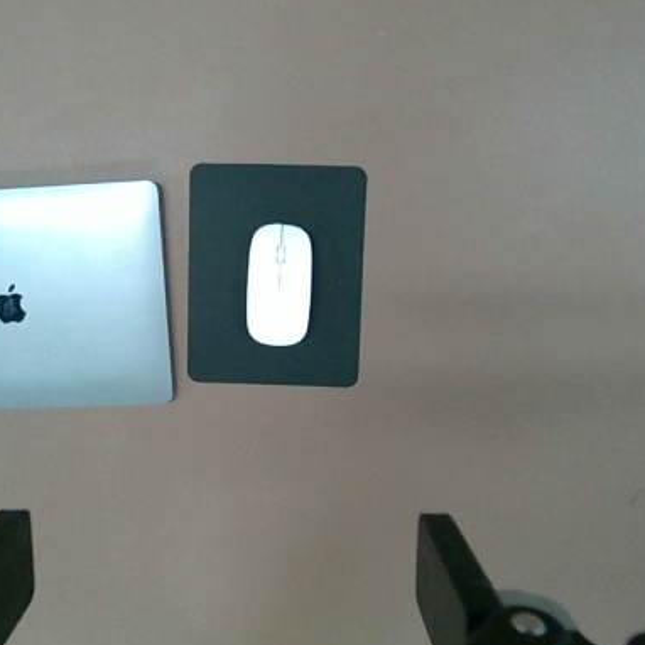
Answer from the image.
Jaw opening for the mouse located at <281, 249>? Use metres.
Approximately 0.06 m.
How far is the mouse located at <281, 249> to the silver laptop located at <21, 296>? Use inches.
Approximately 10 in.
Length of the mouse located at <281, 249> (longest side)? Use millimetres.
Approximately 112 mm.
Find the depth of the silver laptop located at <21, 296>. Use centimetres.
Approximately 62 cm.
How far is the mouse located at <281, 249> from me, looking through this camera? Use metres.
Approximately 0.59 m.
